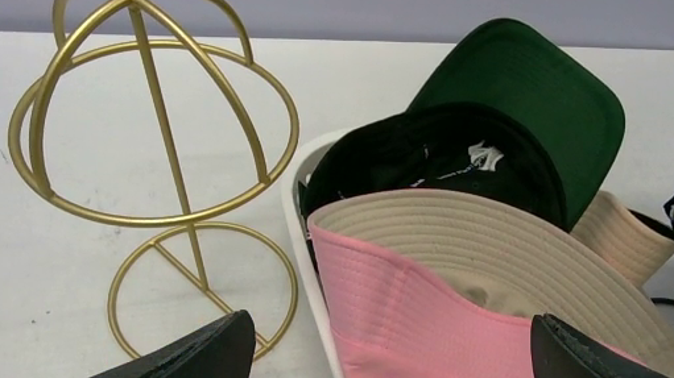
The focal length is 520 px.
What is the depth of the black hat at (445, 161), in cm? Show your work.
True size ≈ 18.9 cm
Edges: (323, 157), (553, 166)
Size in the image = sqrt((553 - 323)^2 + (166 - 157)^2) = 230 px
Distance = focal length * true size / size in the image = 520 * 18.9 / 230 = 42.7 cm
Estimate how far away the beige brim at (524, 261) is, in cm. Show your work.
True size ≈ 5.9 cm
Edges: (511, 296), (541, 220)
Size in the image = sqrt((541 - 511)^2 + (296 - 220)^2) = 82 px
Distance = focal length * true size / size in the image = 520 * 5.9 / 82 = 37.4 cm
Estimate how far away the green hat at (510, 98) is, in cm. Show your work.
True size ≈ 15.3 cm
Edges: (450, 53), (606, 171)
Size in the image = sqrt((606 - 450)^2 + (171 - 53)^2) = 196 px
Distance = focal length * true size / size in the image = 520 * 15.3 / 196 = 40.6 cm
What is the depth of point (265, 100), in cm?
56.4
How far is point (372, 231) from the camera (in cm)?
36.6
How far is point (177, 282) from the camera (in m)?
0.421
